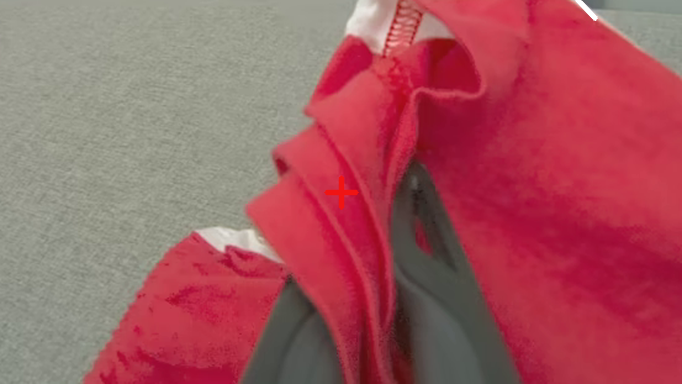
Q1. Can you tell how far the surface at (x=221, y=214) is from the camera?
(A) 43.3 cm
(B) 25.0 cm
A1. (B) 25.0 cm

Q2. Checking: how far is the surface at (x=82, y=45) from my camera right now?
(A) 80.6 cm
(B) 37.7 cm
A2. (B) 37.7 cm

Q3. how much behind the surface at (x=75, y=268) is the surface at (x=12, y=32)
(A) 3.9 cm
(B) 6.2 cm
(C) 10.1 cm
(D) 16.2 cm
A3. (D) 16.2 cm

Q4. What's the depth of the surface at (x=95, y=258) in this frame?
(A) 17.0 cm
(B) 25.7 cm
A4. (B) 25.7 cm

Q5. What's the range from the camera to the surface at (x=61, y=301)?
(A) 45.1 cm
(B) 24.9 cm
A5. (B) 24.9 cm

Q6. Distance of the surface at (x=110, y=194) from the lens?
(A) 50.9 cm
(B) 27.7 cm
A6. (B) 27.7 cm

